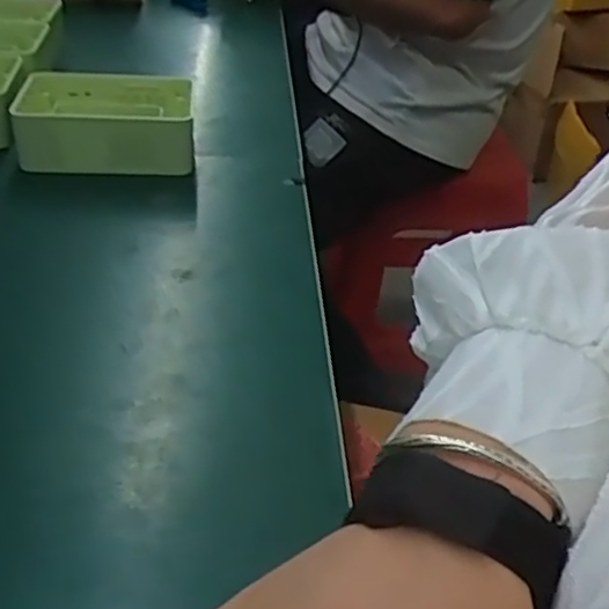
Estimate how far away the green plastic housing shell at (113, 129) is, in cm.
64.3
